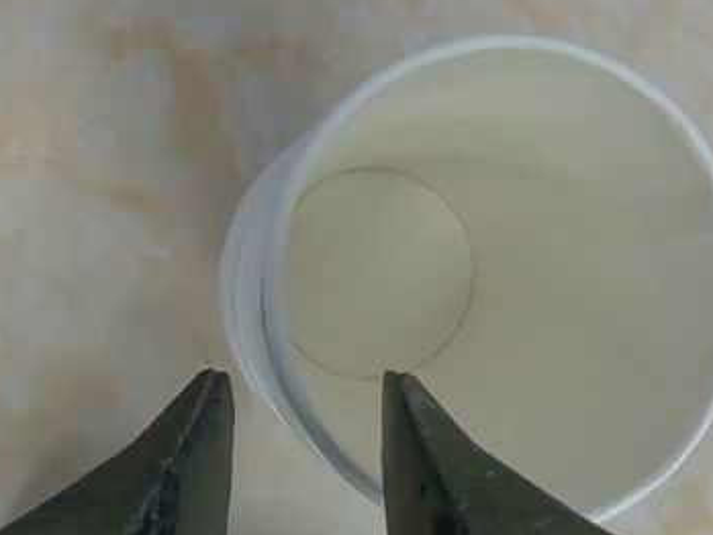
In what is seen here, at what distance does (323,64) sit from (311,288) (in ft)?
0.351

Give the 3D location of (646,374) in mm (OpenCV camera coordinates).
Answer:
(57, 21, 178)

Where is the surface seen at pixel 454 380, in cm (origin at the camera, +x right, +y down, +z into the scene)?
(2.7, 3.2, 24.9)

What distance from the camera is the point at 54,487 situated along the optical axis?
12.92 inches

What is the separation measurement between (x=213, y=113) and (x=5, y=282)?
10.0 centimetres

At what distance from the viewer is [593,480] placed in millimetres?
169

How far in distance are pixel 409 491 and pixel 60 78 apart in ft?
0.850

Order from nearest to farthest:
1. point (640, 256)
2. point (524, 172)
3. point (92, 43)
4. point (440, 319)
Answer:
point (640, 256) → point (524, 172) → point (440, 319) → point (92, 43)

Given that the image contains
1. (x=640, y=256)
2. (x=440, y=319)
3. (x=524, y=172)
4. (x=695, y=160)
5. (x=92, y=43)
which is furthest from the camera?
(x=92, y=43)

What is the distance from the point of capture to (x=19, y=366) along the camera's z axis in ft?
1.058

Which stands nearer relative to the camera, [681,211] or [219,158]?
[681,211]

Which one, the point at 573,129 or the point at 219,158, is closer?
the point at 573,129

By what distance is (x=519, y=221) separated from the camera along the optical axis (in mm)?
230

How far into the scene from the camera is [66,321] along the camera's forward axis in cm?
32.5

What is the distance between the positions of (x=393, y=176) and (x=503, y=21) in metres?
0.118

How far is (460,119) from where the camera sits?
19.9 cm

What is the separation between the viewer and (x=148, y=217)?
329 millimetres

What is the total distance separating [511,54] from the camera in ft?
0.516

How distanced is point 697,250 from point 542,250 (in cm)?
5.6

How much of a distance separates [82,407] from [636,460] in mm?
226

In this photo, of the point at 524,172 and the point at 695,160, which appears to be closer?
the point at 695,160

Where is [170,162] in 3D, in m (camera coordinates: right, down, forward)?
(-0.070, -0.040, 0.330)

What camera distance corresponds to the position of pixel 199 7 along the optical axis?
12.95 inches
